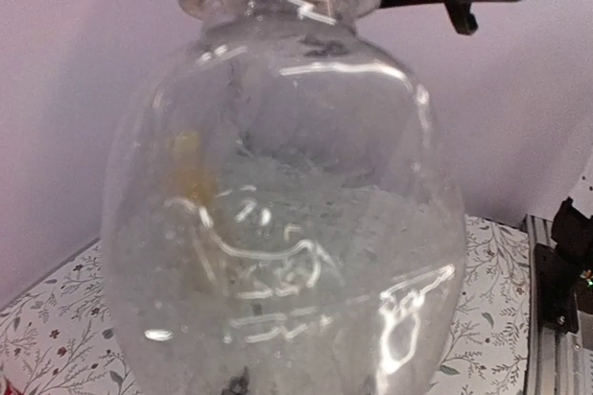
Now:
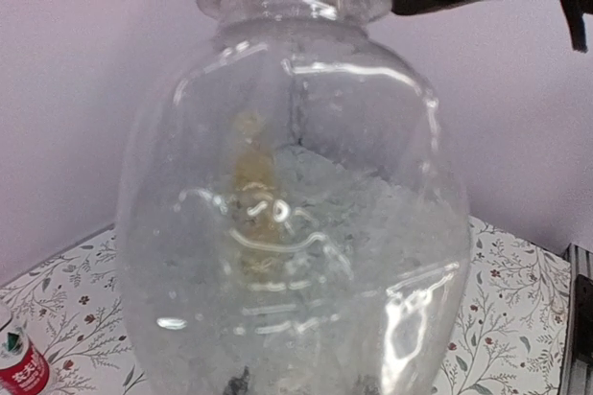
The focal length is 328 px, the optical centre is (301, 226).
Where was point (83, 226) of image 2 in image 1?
[45, 261]
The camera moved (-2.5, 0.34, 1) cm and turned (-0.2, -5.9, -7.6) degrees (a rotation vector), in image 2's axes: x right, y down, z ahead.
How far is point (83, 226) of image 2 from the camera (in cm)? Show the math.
Match in image 1: (45, 261)
Lens distortion: too large to triangulate
Depth ≈ 50.3 cm
